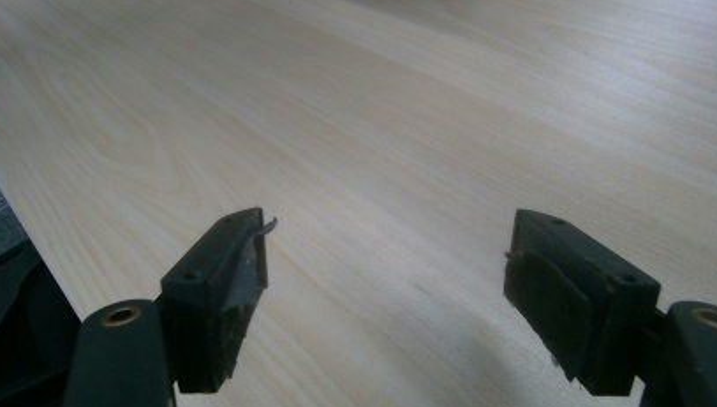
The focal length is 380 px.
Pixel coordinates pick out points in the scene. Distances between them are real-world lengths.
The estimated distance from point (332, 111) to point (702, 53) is 7.0in.
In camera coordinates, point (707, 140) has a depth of 6.2in.
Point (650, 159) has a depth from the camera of 6.2in.
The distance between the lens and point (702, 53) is 7.2in.
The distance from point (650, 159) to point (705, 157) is 0.8in.
